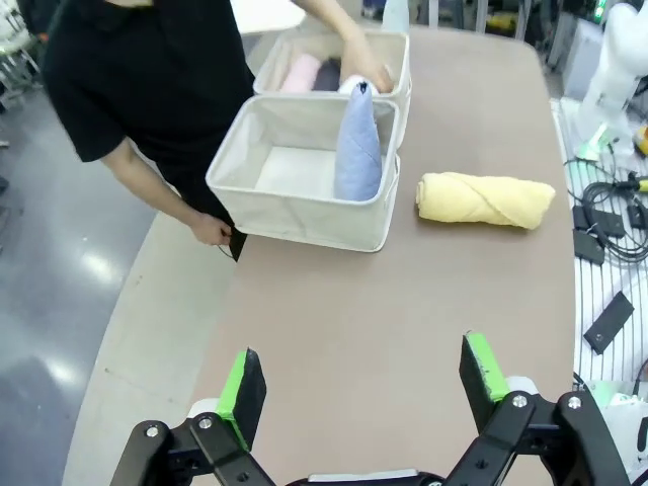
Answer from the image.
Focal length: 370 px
| foreground pick, point [181, 463] vs the dark grey towel at [327, 72] | point [181, 463] |
| point [487, 198] distance from lens | 21.6 in |
| point [68, 383] depth | 59.8 in |
